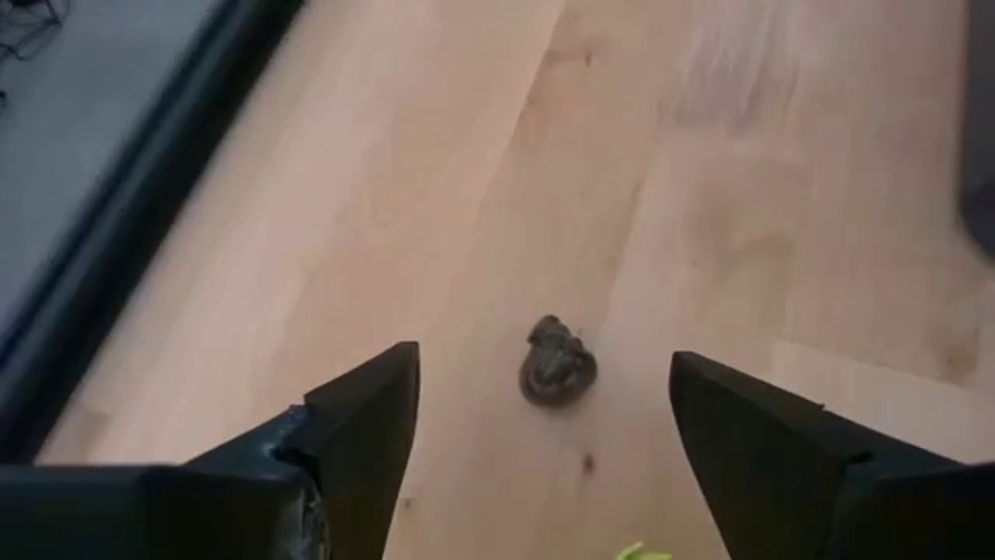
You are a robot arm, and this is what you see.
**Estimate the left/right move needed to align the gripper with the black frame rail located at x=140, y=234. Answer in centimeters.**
14.2 cm left or so.

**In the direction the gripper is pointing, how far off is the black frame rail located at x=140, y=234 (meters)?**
That'd be 0.080 m.

